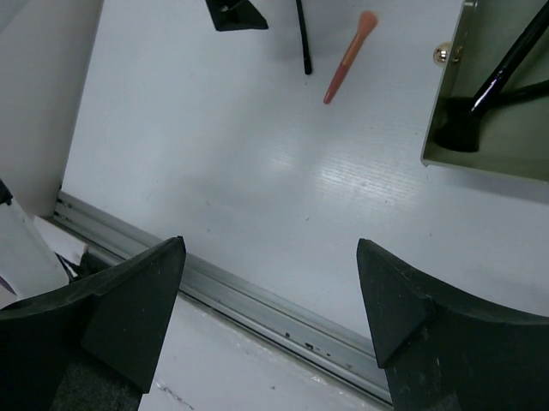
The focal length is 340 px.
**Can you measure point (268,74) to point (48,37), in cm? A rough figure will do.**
About 50 cm, straight-line.

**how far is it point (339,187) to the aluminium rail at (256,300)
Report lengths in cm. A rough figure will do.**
I get 19 cm.

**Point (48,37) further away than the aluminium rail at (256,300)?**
yes

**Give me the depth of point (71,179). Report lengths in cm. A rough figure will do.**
Around 69 cm.

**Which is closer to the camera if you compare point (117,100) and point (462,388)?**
The nearer one is point (462,388).

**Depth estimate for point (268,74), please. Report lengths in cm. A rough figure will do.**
Depth: 47 cm.

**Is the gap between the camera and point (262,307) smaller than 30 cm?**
no

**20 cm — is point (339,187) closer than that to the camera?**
no

